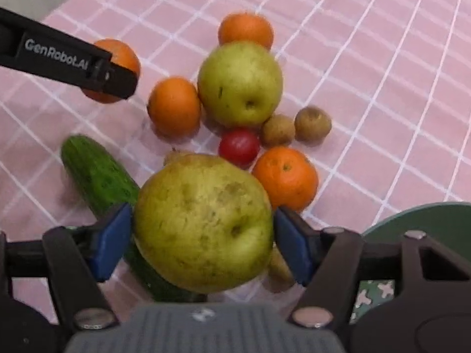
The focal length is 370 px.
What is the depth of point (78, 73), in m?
0.141
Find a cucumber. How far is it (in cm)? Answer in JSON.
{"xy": [102, 182], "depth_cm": 23.5}
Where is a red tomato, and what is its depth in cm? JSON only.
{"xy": [240, 145], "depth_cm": 25.7}
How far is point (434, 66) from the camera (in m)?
0.310
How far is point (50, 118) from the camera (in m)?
0.308
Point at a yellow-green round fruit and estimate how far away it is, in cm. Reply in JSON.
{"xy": [202, 213], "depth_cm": 12.1}
